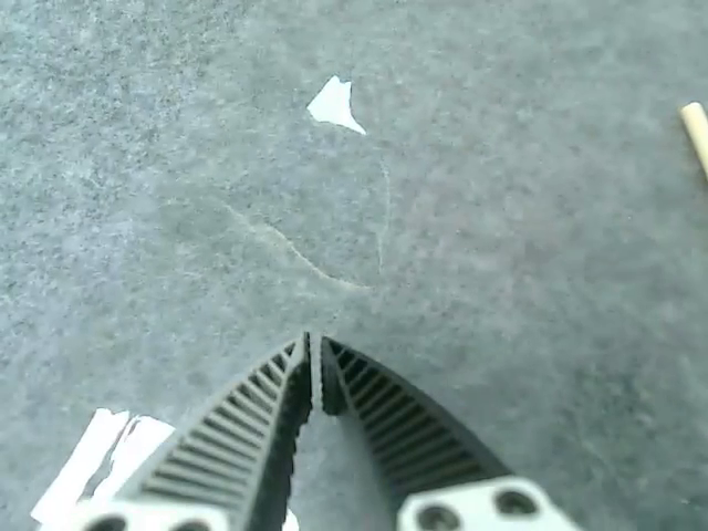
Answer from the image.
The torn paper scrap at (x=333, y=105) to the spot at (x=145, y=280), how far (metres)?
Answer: 0.081 metres.
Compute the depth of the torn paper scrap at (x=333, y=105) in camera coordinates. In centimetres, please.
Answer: 16.3 centimetres.
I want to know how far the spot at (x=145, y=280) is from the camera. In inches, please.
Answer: 6.0 inches.
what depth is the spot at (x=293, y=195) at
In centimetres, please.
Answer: 15.6 centimetres.
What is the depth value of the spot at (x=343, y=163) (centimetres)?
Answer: 15.8 centimetres.
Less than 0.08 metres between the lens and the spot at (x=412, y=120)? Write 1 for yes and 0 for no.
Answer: 0
